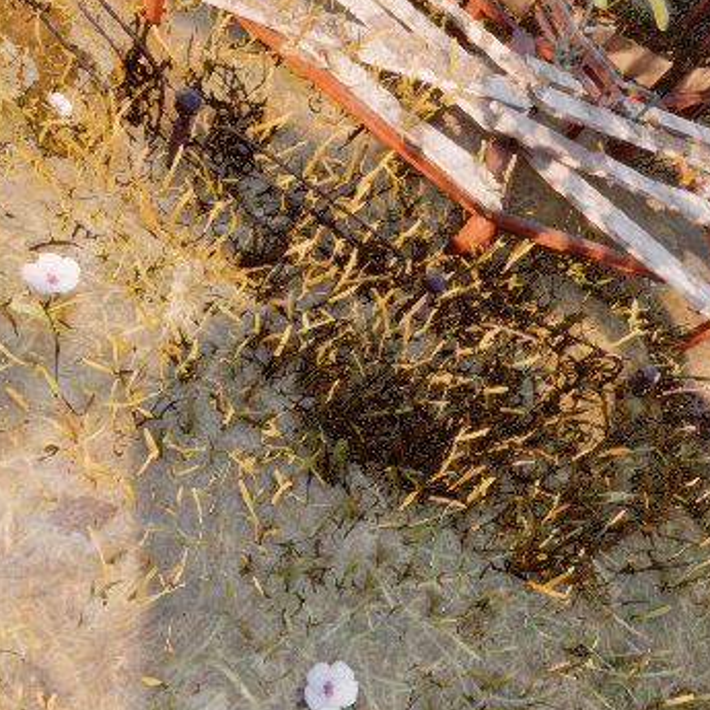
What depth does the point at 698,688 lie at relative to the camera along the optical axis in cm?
425

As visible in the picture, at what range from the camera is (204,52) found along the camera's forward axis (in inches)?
226

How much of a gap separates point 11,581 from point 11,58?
3.74m

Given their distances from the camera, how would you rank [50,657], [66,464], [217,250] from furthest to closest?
[217,250] > [66,464] > [50,657]

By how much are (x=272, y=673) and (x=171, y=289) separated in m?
2.41

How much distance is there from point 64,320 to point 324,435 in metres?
1.64

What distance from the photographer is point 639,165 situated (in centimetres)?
874

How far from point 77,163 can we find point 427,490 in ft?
10.0

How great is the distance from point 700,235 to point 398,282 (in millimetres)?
6076

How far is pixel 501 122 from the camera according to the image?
534 cm

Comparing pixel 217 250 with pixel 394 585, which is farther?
pixel 217 250

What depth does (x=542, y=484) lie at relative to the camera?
4631mm

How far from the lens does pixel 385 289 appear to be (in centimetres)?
509

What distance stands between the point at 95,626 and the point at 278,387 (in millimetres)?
1710

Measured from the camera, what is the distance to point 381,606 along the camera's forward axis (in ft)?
11.9

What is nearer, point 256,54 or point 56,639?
point 56,639

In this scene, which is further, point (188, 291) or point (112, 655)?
point (188, 291)

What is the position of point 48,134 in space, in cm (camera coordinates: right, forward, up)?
(-195, 453, 140)

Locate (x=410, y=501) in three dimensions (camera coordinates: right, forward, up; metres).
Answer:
(0.35, 3.94, -0.90)

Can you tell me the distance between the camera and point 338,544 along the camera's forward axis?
3.80 m

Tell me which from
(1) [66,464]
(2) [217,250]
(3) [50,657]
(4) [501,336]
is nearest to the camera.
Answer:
(3) [50,657]

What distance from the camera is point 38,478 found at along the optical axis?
11.4 feet

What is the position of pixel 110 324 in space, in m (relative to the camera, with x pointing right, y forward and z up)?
(-1.45, 4.09, 0.17)
